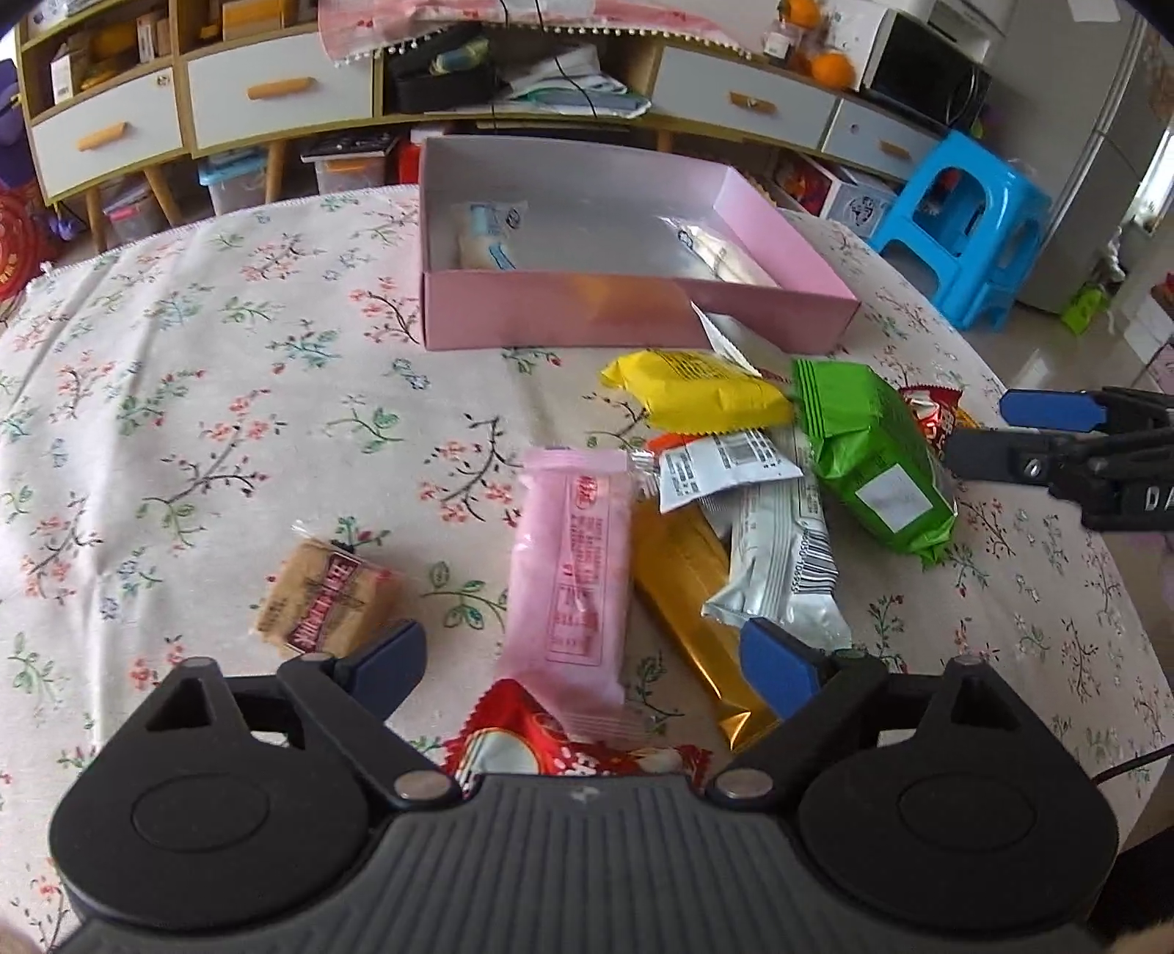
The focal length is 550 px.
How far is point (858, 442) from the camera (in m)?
0.180
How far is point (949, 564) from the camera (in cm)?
23.3
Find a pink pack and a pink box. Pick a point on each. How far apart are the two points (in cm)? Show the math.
Pink pack: pixel (572, 544), depth ≈ 17.2 cm
Pink box: pixel (625, 230), depth ≈ 35.5 cm
Offset across the image ≈ 20.8 cm
Depth offset = 35.5 - 17.2 = 18.3 cm
Straight-line distance = √(offset across the image² + depth offset²) = √(20.8² + 18.3²) = 27.7 cm
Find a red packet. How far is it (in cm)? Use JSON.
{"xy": [507, 737], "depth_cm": 13.5}
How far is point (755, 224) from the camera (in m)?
0.366
